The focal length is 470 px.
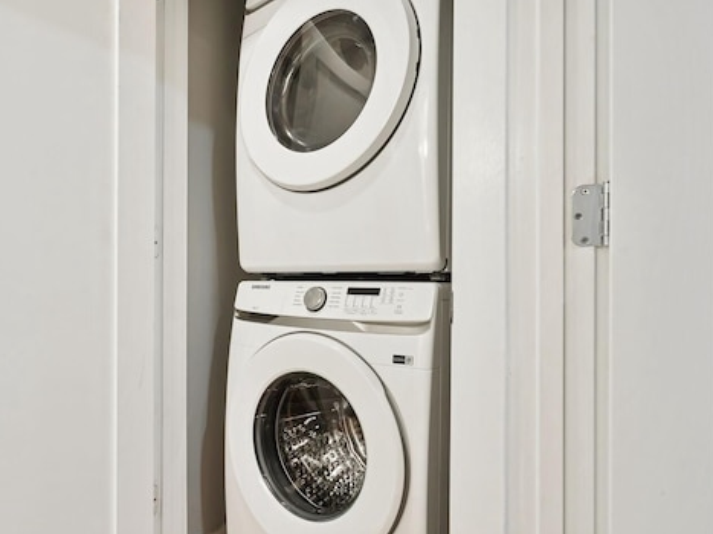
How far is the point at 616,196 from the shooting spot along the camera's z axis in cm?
69

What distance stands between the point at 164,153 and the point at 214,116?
36 cm

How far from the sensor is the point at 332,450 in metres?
1.20

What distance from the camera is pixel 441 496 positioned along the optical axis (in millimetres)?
981

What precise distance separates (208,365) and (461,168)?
41.1 inches

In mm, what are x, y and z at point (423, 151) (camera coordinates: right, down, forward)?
(136, -239, 1005)

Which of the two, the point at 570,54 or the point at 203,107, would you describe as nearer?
the point at 570,54

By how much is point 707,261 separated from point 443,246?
46 cm

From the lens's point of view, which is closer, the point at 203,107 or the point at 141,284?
the point at 141,284

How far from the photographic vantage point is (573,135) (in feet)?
2.43

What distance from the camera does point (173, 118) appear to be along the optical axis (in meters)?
1.25

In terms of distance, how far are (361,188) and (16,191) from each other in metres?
0.68

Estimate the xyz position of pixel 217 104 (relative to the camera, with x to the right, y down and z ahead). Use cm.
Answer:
(-46, -54, 154)

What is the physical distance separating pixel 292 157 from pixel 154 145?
13.5 inches

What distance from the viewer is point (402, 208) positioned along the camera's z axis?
1031mm

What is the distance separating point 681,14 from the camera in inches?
25.7

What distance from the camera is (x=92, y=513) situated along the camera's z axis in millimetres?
906

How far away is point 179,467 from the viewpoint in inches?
50.0

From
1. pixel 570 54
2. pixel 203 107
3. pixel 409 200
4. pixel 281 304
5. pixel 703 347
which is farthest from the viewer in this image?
pixel 203 107

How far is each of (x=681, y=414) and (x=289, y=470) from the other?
2.99ft

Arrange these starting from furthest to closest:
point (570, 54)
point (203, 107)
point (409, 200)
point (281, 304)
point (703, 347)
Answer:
1. point (203, 107)
2. point (281, 304)
3. point (409, 200)
4. point (570, 54)
5. point (703, 347)

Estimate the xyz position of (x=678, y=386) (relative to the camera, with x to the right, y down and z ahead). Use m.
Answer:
(0.41, 0.15, 0.64)
